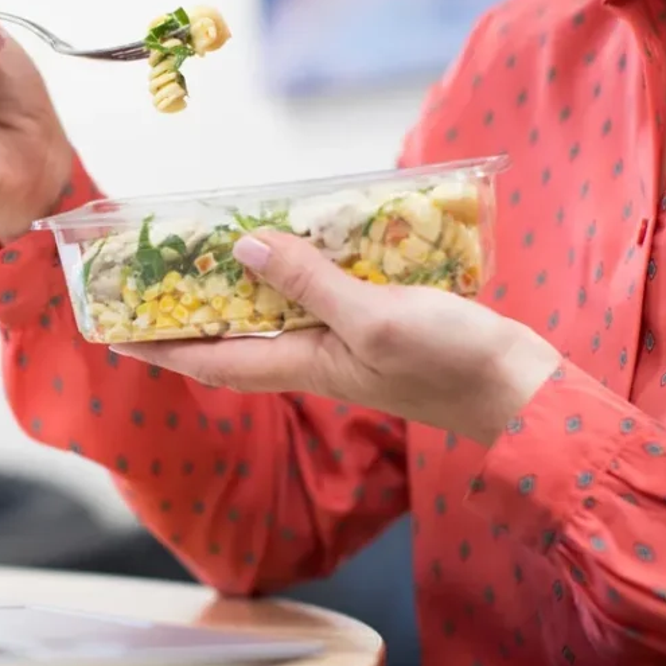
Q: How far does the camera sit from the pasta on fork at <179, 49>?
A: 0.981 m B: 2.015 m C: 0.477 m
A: A
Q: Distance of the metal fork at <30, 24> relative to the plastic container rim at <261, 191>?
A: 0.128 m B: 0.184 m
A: B
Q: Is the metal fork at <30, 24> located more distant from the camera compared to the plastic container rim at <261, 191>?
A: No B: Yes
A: B
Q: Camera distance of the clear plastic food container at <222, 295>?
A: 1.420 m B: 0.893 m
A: B
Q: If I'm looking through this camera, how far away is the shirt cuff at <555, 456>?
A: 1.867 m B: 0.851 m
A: B
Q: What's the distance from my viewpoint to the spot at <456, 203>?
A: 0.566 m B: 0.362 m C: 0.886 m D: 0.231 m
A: C
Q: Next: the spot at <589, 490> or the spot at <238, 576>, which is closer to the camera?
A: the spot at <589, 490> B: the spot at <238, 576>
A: A
